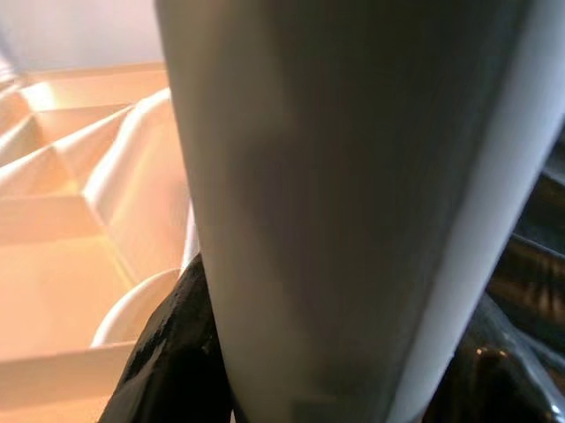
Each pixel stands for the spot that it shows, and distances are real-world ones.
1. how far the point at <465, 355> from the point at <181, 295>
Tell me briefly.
It's about 5.0 centimeters.
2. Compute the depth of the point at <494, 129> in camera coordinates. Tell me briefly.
The depth is 4.2 centimeters.
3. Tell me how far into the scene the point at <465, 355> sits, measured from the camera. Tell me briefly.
I'd say 5.8 centimeters.
